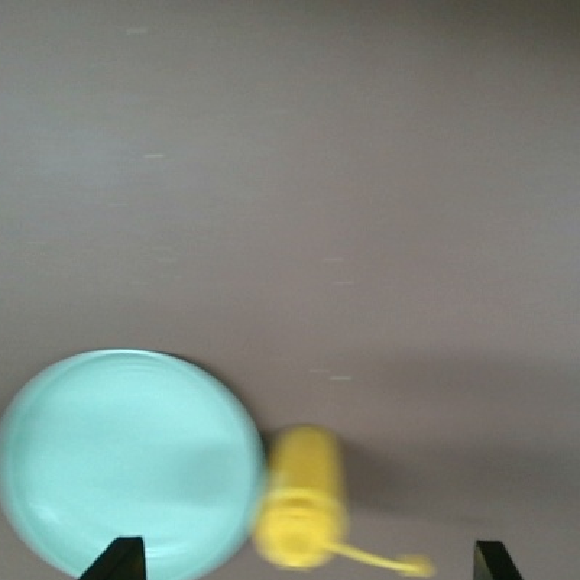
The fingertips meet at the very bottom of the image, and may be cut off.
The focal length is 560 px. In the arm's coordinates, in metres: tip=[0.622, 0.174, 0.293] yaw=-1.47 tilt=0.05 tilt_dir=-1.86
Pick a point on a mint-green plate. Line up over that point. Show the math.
Mint-green plate: pixel (122, 441)
Where the gripper would land: (317, 373)
Gap right in the image ≈ -0.160 m
Gap up in the image ≈ -0.051 m
Image right, in the arm's axes = (cos(yaw), sin(yaw)) = (cos(-1.47), sin(-1.47)) = (0.101, -0.995)
Image up, in the arm's axes = (-sin(yaw), cos(yaw)) = (0.995, 0.101)
Move = gap right × image right + gap up × image up = -0.160 × (0.101, -0.995) + (-0.051) × (0.995, 0.101) = (-0.067, 0.154) m
New position = tip + move = (0.622, 0.174) + (-0.067, 0.154) = (0.555, 0.328) m
Length of the move = √((-0.067)² + 0.154²) = 0.168 m
Lined up already (within 0.02 m)? 0.168 ≥ 0.02, so no
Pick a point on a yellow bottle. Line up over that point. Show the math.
Yellow bottle: pixel (301, 527)
Where the gripper would land: (317, 373)
Gap right in the image ≈ -0.010 m
Gap up in the image ≈ -0.060 m
Image right, in the arm's axes = (cos(yaw), sin(yaw)) = (cos(-1.47), sin(-1.47)) = (0.101, -0.995)
Image up, in the arm's axes = (-sin(yaw), cos(yaw)) = (0.995, 0.101)
Move = gap right × image right + gap up × image up = -0.010 × (0.101, -0.995) + (-0.060) × (0.995, 0.101) = (-0.061, 0.004) m
New position = tip + move = (0.622, 0.174) + (-0.061, 0.004) = (0.561, 0.178) m
Length of the move = √((-0.061)² + 0.004²) = 0.061 m
Lined up already (within 0.02 m)? 0.061 ≥ 0.02, so no
